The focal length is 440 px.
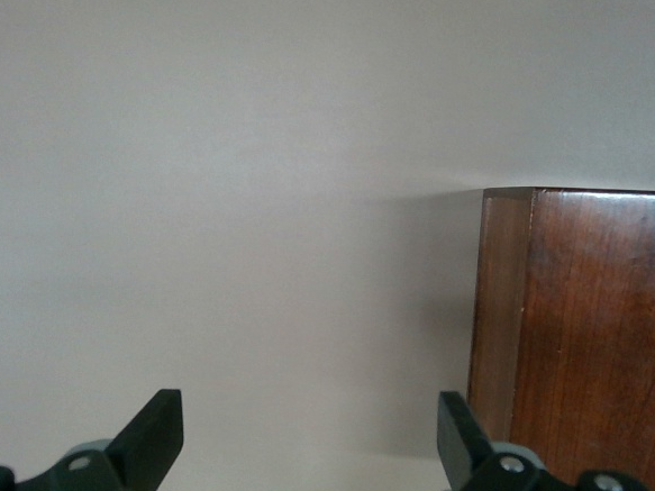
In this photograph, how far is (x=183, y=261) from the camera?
2.198ft

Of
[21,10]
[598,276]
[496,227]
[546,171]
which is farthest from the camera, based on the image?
[21,10]

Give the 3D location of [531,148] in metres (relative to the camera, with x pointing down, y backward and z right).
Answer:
(-0.130, -0.579, 0.275)

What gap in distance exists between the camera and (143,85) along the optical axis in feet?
2.123

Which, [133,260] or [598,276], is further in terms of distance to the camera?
[133,260]

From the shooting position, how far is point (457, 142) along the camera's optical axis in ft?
1.943

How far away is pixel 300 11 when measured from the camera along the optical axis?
0.603 metres

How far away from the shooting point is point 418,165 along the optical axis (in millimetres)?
603

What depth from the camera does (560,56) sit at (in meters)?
0.561

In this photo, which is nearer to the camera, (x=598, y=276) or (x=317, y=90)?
(x=598, y=276)

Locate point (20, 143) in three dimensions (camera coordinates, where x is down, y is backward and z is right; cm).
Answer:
(-15.9, -68.5, -47.8)

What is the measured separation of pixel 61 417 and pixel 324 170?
23.78 inches

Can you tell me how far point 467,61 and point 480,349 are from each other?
38.5 centimetres

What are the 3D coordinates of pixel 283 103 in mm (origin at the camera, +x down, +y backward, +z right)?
(-201, -621, -62)

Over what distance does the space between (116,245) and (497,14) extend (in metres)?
0.642

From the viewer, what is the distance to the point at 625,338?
15.32 inches

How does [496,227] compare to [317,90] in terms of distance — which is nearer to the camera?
[496,227]

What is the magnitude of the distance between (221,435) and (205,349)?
14.3cm

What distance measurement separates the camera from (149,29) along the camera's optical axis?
2.088ft

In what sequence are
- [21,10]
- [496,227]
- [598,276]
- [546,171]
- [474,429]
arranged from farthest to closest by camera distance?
[21,10], [546,171], [496,227], [598,276], [474,429]

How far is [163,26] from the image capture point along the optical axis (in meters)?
0.633

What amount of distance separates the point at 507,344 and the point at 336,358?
0.280 metres

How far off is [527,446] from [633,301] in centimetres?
16.9
